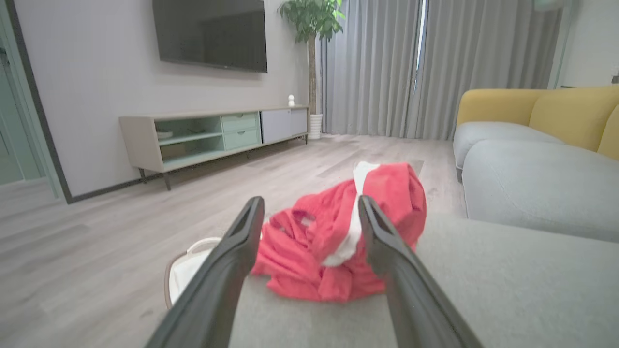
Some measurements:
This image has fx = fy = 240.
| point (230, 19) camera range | 2.1 meters |
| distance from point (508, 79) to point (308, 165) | 2.8 meters |
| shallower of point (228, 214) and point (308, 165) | point (228, 214) |
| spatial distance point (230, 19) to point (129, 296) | 2.3 meters |
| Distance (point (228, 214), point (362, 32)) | 3.4 meters |
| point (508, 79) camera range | 2.8 meters |
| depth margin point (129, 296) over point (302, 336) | 0.5 meters |
